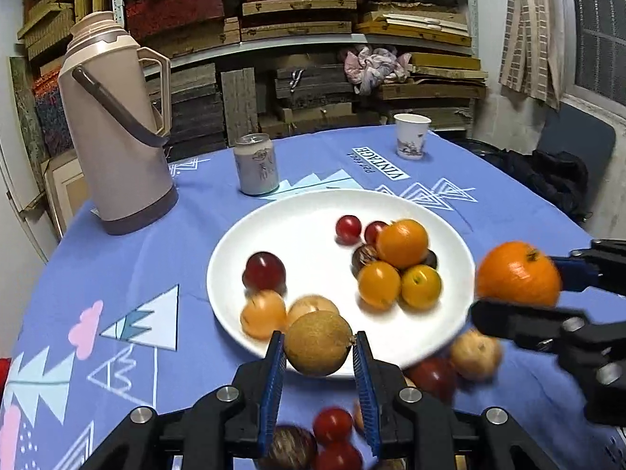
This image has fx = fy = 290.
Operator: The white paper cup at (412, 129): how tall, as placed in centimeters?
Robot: approximately 7.8 centimetres
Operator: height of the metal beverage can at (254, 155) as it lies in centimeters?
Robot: approximately 8.6 centimetres
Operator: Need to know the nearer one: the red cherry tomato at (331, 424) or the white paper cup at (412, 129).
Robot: the red cherry tomato
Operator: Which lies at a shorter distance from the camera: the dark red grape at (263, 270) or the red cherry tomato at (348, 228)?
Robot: the dark red grape
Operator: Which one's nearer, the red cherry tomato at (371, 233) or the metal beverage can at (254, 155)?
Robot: the red cherry tomato
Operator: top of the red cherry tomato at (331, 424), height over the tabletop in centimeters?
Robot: approximately 2.4 centimetres
